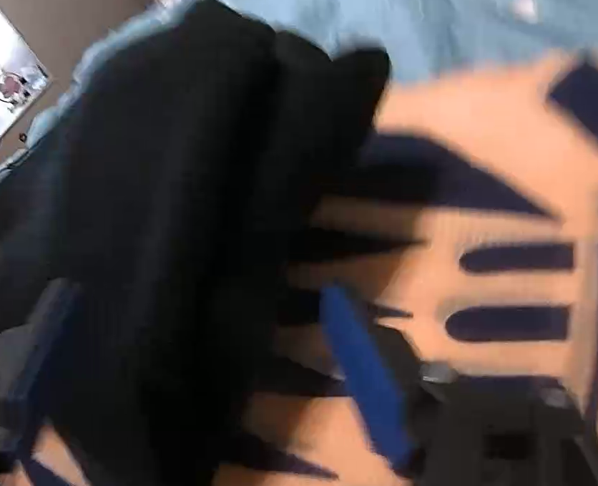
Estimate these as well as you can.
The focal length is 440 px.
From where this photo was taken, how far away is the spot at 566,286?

Its depth is about 13.4 cm.

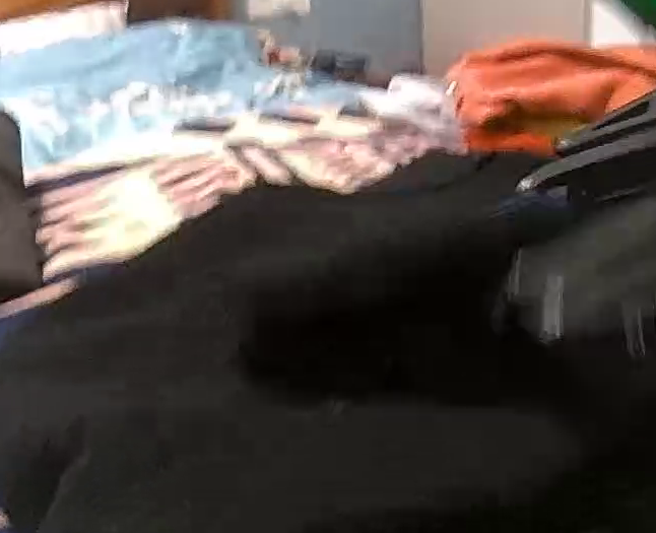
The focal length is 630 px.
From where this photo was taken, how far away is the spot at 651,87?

Its depth is about 48.7 cm.

